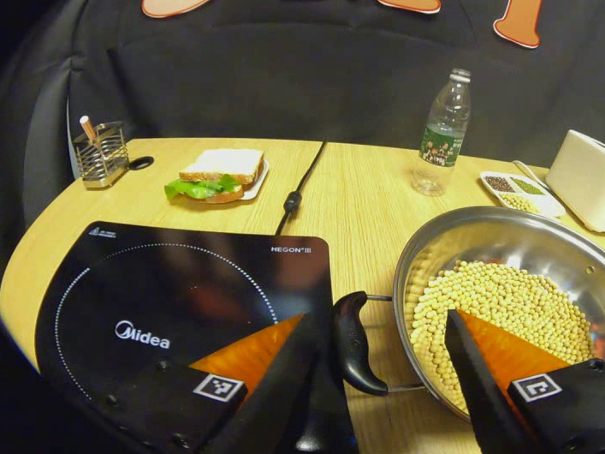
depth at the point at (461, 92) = 30cm.
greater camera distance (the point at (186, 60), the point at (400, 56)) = The point at (186, 60).
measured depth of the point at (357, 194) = 42cm.
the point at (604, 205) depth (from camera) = 26cm.
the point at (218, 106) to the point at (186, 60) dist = 18cm.
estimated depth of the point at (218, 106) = 62cm.
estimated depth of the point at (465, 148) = 60cm.
